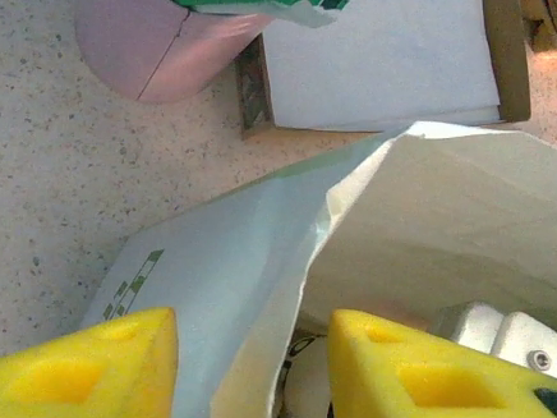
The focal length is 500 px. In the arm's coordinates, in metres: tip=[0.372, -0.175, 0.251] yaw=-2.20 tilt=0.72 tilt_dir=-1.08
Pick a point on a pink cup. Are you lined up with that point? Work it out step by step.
Pink cup: at (156, 50)
Going straight down, the gripper lands at: (251, 335)
Offset right in the image ≈ 0.001 m
Offset up in the image ≈ 0.104 m
Image right, in the arm's axes = (cos(yaw), sin(yaw)) = (cos(-2.20), sin(-2.20)) = (-0.589, -0.808)
Image up, in the arm's axes = (-sin(yaw), cos(yaw)) = (0.808, -0.589)
Move = offset right × image right + offset up × image up = 0.001 × (-0.589, -0.808) + 0.104 × (0.808, -0.589) = (0.083, -0.062) m
Target = tip + move = (0.372, -0.175) + (0.083, -0.062) = (0.455, -0.237) m
Distance to move = √(0.083² + (-0.062)²) = 0.104 m
Lined up (within 0.02 m)? 0.104 ≥ 0.02, so no
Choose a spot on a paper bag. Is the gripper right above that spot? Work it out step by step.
Paper bag: at (524, 255)
Going straight down, the gripper lands at: (251, 335)
Offset right in the image ≈ 0.098 m
Offset up in the image ≈ 0.013 m
Image right, in the arm's axes = (cos(yaw), sin(yaw)) = (cos(-2.20), sin(-2.20)) = (-0.589, -0.808)
Image up, in the arm's axes = (-sin(yaw), cos(yaw)) = (0.808, -0.589)
Move = offset right × image right + offset up × image up = 0.098 × (-0.589, -0.808) + 0.013 × (0.808, -0.589) = (-0.047, -0.087) m
Target = tip + move = (0.372, -0.175) + (-0.047, -0.087) = (0.325, -0.262) m
Distance to move = √((-0.047)² + (-0.087)²) = 0.099 m
Lined up (within 0.02 m)? 0.099 ≥ 0.02, so no
